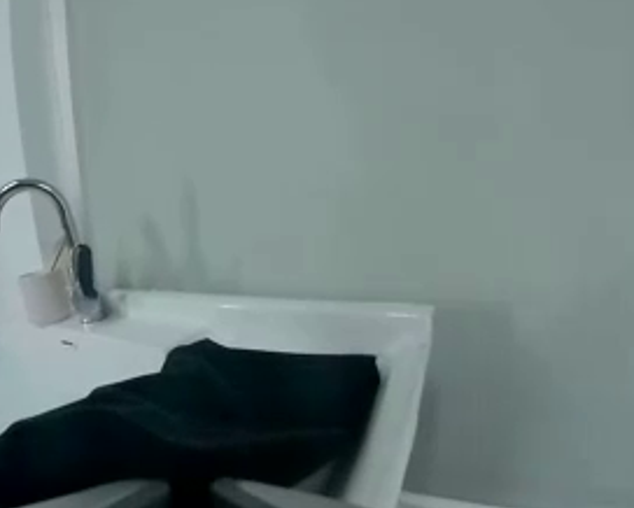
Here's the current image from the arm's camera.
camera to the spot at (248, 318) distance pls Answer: Maybe 44.8 cm.
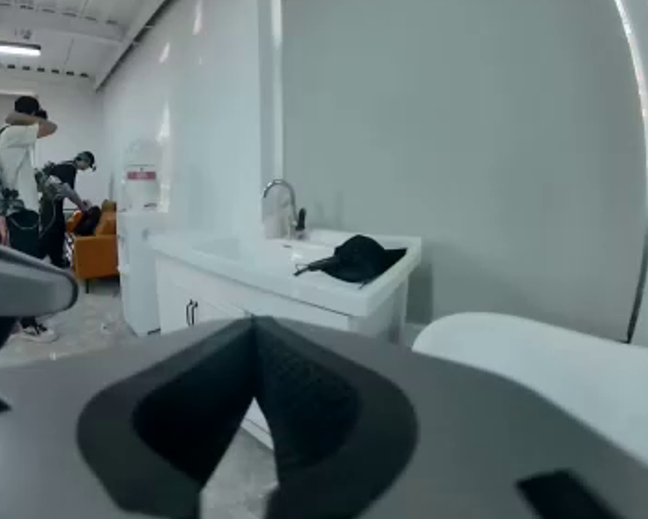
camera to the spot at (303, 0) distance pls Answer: Maybe 111.1 cm.
